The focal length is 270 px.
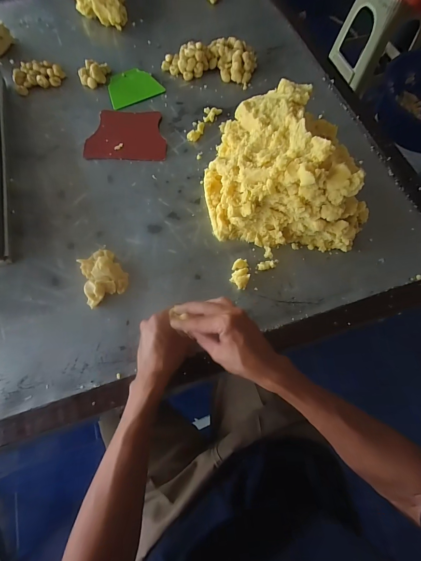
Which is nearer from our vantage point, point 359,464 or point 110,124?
point 359,464

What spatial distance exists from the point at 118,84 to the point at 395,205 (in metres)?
0.670

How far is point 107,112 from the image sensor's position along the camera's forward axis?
61.5 cm

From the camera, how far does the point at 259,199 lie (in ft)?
1.442

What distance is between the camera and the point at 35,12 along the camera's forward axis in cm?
74.3

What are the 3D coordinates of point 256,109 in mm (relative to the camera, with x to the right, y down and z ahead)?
(77, -287, 458)

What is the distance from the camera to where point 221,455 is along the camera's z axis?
0.448m

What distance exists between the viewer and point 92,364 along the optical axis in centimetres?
43.0

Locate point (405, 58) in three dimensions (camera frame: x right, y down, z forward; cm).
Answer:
(73.7, -83.9, 103.1)

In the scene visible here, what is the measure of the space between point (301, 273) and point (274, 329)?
11.9 cm

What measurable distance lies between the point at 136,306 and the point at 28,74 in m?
0.631

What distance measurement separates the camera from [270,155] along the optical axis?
430mm

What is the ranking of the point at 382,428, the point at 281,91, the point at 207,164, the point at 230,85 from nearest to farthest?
the point at 382,428 < the point at 281,91 < the point at 207,164 < the point at 230,85

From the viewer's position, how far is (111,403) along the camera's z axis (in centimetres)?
39.9

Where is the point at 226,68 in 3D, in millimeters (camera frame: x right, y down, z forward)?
(39, -507, 653)

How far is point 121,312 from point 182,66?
59.4 cm

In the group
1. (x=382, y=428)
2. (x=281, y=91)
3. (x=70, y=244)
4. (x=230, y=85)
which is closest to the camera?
(x=382, y=428)

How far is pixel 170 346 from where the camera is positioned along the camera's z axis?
38.0 centimetres

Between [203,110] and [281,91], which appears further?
[203,110]

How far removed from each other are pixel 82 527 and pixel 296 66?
0.936 meters

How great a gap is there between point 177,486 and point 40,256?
466 mm

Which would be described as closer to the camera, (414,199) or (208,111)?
(414,199)

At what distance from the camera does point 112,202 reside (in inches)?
21.15
